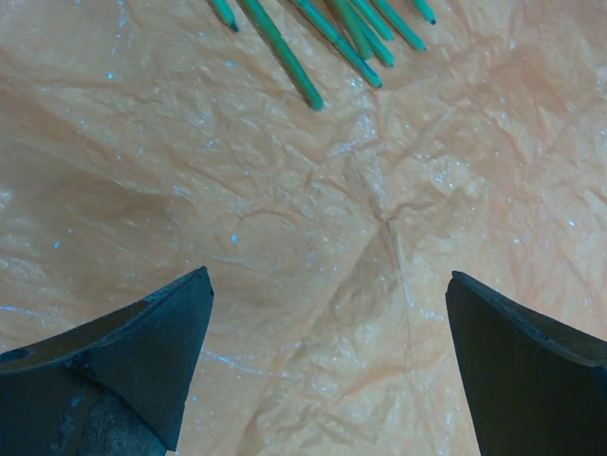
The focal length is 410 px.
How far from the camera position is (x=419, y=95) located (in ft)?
0.68

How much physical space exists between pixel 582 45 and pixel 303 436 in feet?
0.92

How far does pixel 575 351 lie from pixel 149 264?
14.8 centimetres

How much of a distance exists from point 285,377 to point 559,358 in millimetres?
149

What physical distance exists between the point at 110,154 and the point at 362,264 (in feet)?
0.40

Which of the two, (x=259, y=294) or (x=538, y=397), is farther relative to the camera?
(x=259, y=294)

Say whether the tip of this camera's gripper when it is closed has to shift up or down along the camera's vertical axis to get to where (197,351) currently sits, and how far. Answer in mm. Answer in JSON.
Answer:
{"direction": "down", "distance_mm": 22}

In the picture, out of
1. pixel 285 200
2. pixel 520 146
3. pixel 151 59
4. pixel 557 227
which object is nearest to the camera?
pixel 151 59

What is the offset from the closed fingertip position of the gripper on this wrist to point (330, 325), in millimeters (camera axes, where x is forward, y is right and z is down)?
(57, 4, 30)

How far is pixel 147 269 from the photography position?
169 mm

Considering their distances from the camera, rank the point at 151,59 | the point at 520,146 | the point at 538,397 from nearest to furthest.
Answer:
the point at 538,397
the point at 151,59
the point at 520,146

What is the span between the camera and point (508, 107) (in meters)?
0.23

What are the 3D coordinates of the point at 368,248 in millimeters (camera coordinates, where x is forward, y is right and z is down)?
(207, 33, 10)

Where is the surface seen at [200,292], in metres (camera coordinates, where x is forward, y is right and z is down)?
(0.139, -0.034, 0.021)

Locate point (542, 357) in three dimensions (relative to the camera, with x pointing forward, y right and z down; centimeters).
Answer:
(8.0, 4.9, 2.7)

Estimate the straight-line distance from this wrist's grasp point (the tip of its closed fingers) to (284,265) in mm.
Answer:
48

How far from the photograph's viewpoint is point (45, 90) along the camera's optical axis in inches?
5.78

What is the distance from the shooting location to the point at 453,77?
21.2 cm

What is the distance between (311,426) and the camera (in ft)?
0.69

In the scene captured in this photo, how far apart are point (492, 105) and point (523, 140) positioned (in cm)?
3.1

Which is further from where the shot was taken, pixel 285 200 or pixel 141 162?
pixel 285 200

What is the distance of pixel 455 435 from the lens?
0.803 feet

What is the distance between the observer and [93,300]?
0.16m

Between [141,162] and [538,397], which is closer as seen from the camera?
[538,397]

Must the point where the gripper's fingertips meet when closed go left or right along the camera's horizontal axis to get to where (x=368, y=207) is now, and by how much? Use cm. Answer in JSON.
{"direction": "right", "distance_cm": 2.3}

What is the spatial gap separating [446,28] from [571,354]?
0.18 m

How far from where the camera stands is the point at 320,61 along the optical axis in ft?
0.61
